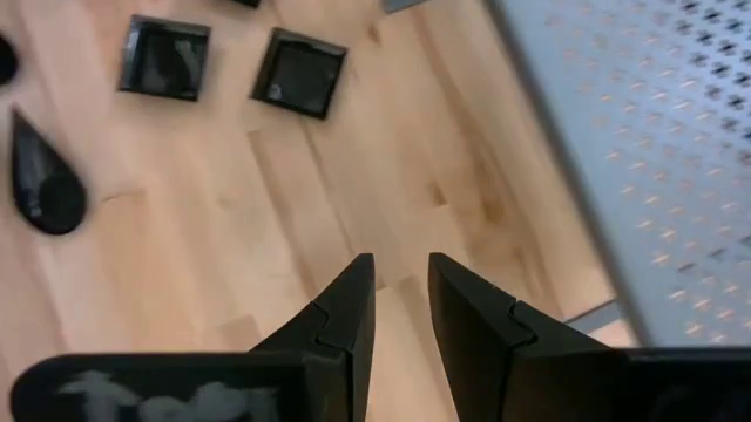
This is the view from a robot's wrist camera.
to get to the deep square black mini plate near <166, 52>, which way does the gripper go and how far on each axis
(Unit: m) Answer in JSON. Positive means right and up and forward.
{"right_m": -0.172, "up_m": 0.067, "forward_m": 0.223}
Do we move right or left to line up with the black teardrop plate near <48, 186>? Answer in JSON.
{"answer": "left"}
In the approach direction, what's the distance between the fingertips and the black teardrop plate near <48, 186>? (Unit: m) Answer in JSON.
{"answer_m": 0.172}
